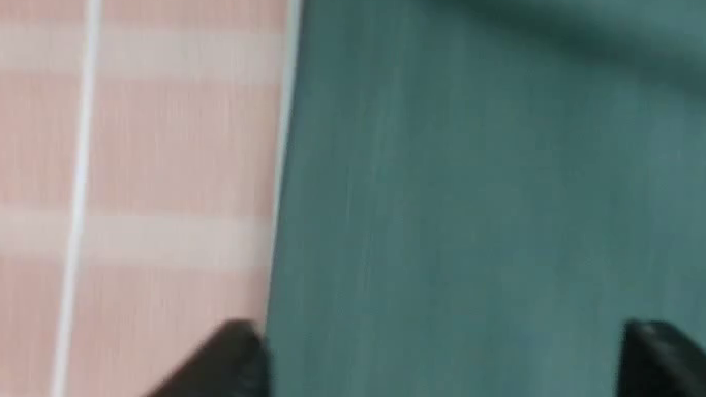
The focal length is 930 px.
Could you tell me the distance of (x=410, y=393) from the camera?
7.94 inches

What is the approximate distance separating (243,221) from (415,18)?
0.060m

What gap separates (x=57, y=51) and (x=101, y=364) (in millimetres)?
73

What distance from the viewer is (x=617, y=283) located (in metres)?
0.194

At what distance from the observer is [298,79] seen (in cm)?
21.1

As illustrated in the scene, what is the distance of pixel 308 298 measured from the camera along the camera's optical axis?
208mm

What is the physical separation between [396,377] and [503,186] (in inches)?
1.86

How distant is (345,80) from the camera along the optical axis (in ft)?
0.686

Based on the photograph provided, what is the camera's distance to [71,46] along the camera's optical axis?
22.4cm

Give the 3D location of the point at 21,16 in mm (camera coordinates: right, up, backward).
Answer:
(-78, 43, -227)

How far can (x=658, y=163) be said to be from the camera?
19.4cm

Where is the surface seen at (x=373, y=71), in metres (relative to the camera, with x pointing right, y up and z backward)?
(0.005, 0.028, -0.208)

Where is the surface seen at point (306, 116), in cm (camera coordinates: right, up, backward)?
(-1.0, 1.9, -21.0)

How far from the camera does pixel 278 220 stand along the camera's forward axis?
211 mm

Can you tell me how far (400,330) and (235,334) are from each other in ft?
0.316

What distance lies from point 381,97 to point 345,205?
1.00 inches

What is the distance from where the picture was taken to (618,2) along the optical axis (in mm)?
196

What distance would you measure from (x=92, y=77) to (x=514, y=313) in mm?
111
